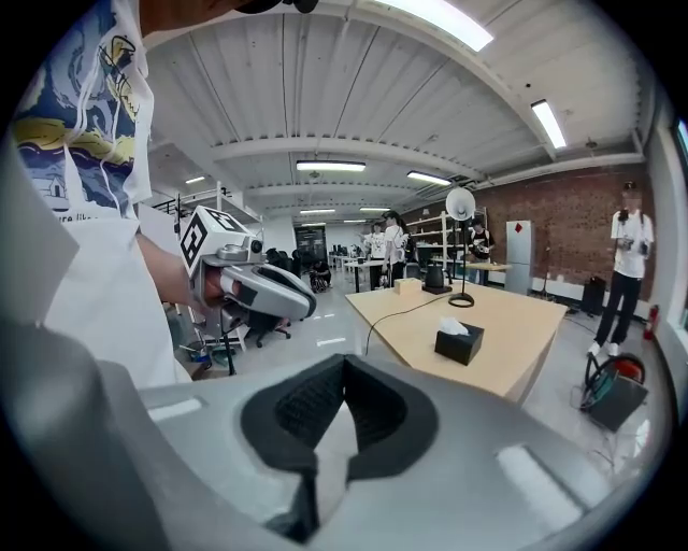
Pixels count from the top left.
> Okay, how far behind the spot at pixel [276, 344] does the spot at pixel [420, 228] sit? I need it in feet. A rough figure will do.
11 feet
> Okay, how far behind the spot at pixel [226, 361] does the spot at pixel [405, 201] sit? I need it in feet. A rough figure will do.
13 feet
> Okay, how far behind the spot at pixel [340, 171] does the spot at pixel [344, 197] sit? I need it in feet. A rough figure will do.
5 feet
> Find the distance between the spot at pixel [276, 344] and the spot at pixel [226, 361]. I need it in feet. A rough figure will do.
2 feet
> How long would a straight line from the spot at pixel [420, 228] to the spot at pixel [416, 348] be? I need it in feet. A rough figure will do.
18 feet
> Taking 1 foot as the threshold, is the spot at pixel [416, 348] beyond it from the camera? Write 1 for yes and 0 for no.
1
